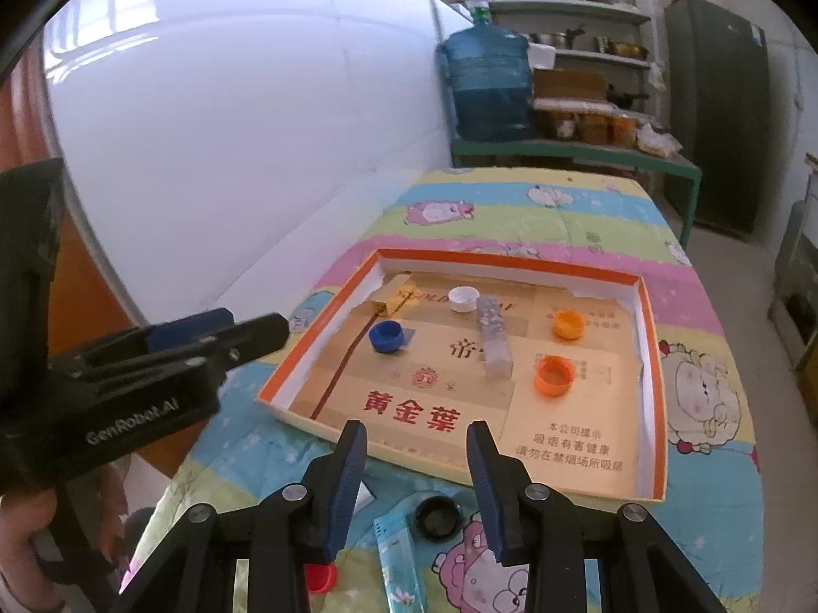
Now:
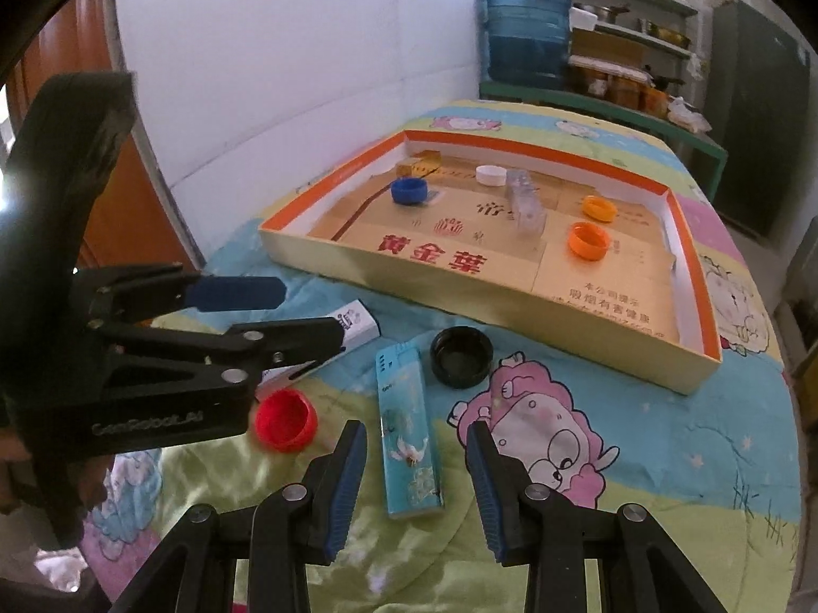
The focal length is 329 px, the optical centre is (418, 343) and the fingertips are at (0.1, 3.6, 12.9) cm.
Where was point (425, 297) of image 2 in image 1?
[408, 461]
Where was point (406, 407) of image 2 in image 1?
[400, 564]
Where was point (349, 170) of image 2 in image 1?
[331, 311]
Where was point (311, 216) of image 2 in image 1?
[301, 370]
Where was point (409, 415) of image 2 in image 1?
[402, 571]
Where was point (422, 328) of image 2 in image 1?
[407, 491]
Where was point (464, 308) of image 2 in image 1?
[440, 471]
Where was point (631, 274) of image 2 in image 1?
[596, 400]
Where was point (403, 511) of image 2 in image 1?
out of view
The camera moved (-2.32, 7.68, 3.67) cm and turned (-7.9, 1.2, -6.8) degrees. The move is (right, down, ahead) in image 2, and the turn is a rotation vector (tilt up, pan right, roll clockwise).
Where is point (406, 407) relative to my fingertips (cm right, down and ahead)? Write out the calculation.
In image 1: (400, 564)
Lens distortion: too large to triangulate
Depth by eye: about 14.1 cm
Right of the camera = (x - centre x) * depth / focal length = (406 - 418) * 14.1 / 329 = -0.5 cm
Down from the camera = (y - centre y) * depth / focal length = (407 - 343) * 14.1 / 329 = 2.7 cm
From the fingertips = (right, down, depth) - fingertips = (-0.5, 2.7, 14.1) - (0.1, 3.6, 12.9) = (-0.6, -0.9, 1.2) cm
Between the fingers? maybe
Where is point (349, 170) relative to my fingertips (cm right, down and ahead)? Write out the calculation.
In image 1: (331, 311)
Lens distortion: too large to triangulate
Depth by eye: about 26.8 cm
Right of the camera: about -6.4 cm
Down from the camera: about -16.0 cm
From the fingertips = (right, down, depth) - fingertips = (-6.4, -16.0, 26.8) - (0.1, 3.6, 12.9) = (-6.5, -19.6, 13.9) cm
Between the fingers? no
